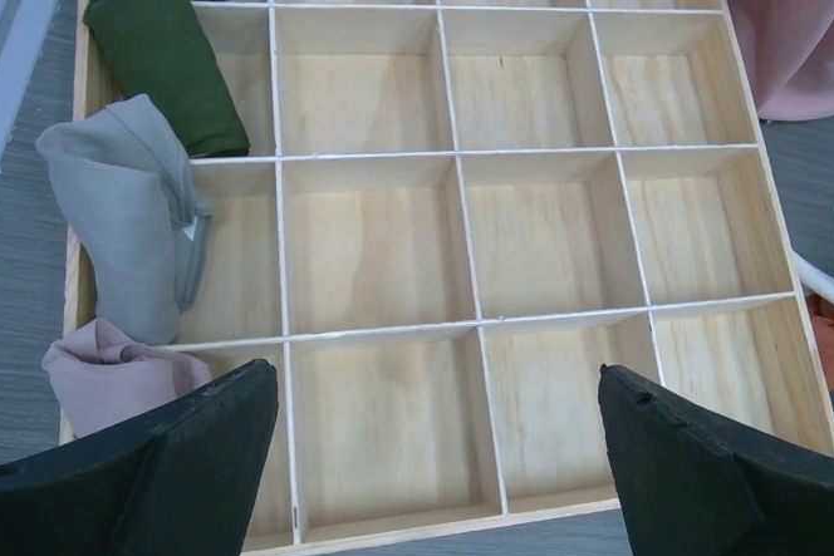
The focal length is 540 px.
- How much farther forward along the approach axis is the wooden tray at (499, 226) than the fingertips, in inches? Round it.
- ~8 in
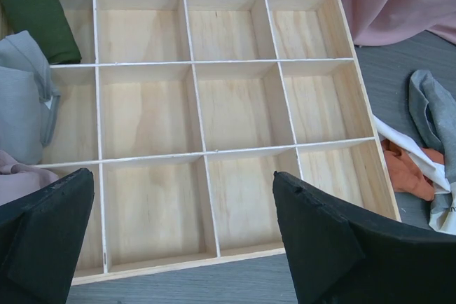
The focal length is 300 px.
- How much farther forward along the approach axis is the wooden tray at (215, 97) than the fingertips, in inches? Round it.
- ~8 in
